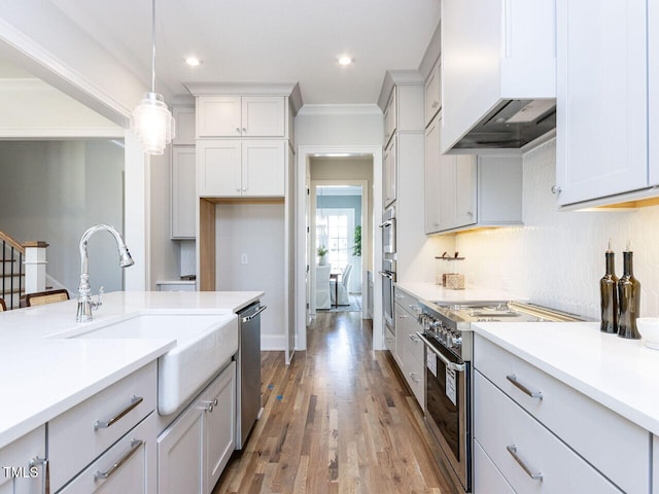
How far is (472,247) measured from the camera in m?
3.08

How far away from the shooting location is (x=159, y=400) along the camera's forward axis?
112 centimetres

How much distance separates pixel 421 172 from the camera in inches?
140

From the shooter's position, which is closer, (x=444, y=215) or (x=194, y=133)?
(x=444, y=215)

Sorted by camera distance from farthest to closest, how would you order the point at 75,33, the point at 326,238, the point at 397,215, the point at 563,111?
the point at 326,238 → the point at 397,215 → the point at 75,33 → the point at 563,111

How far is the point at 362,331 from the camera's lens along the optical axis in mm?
5227

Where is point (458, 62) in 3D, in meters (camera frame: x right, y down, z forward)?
(0.65, -0.93, 1.87)

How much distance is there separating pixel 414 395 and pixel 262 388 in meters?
1.26

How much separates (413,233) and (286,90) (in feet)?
6.23

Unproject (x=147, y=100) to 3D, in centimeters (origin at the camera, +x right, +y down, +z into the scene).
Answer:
(-109, -88, 223)

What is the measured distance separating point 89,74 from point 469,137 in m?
2.81

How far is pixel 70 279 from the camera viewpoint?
5.50m

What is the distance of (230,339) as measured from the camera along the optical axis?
1.67 meters

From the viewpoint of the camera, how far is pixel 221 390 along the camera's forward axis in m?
1.74

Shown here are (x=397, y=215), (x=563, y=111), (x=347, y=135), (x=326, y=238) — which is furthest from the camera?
(x=326, y=238)

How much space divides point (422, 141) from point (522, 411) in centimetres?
286

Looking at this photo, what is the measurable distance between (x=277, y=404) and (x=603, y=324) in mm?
2196

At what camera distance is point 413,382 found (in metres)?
2.67

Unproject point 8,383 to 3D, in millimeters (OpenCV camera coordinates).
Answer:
(-667, 284, 772)

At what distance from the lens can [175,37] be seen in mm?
2930

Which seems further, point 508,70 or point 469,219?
point 469,219

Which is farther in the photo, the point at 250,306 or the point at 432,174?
the point at 432,174

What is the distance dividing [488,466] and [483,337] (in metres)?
0.48
